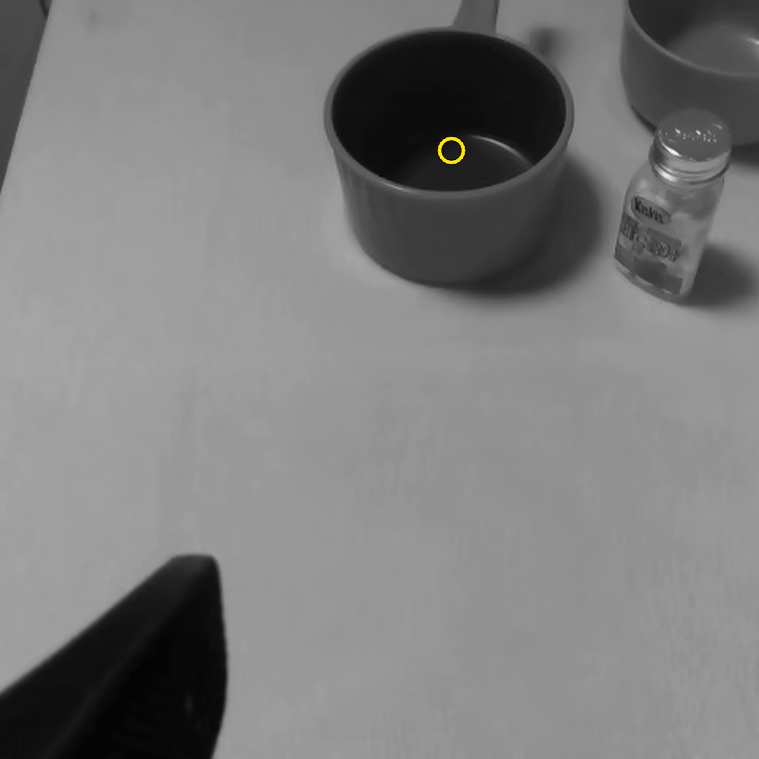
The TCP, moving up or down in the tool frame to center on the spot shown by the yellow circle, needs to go 8mm up.
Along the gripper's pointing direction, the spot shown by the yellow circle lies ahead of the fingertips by 437mm.
